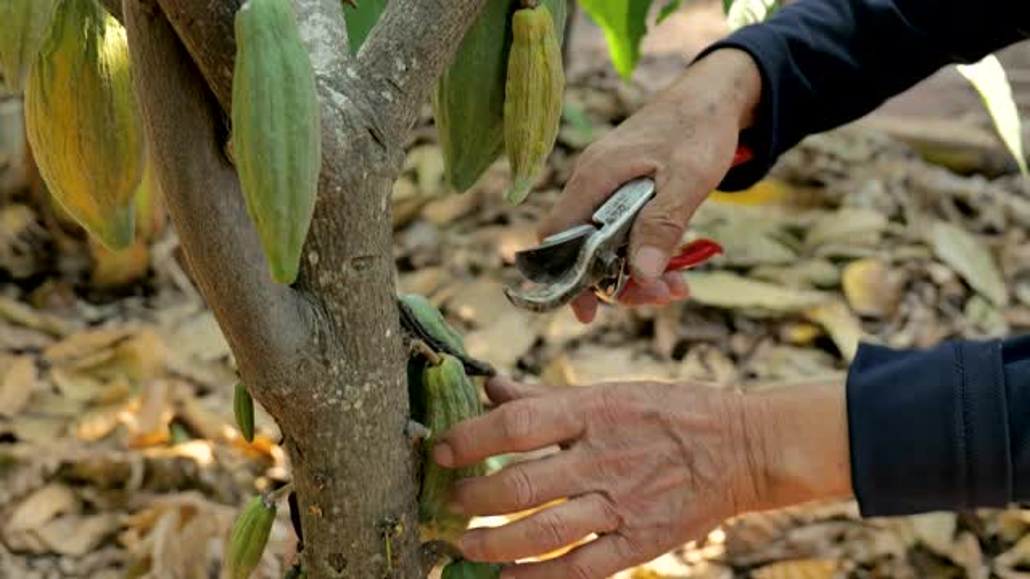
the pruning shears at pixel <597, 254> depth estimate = 5 feet
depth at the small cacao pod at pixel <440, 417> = 5 feet
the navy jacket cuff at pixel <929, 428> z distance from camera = 5 feet
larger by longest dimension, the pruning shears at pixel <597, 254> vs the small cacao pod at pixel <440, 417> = the pruning shears
